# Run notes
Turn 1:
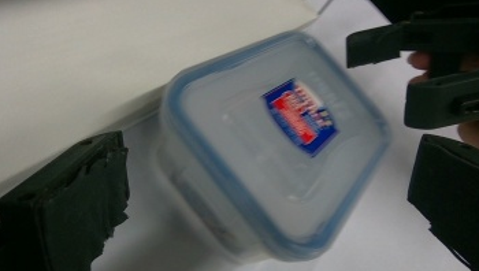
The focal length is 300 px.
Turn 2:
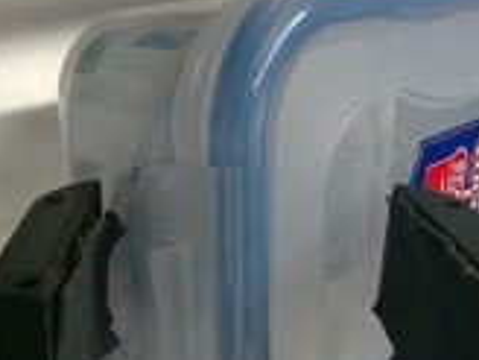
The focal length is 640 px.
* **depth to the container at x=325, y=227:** 10.0 centimeters
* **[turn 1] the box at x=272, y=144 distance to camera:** 12.8 centimeters
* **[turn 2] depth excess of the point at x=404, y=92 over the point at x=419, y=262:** 2.0 centimeters
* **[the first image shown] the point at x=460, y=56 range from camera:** 19.6 centimeters
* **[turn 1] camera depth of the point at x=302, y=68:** 16.6 centimeters
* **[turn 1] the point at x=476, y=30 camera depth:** 18.5 centimeters
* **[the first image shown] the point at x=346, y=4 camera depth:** 37.5 centimeters
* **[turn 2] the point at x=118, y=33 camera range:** 11.3 centimeters
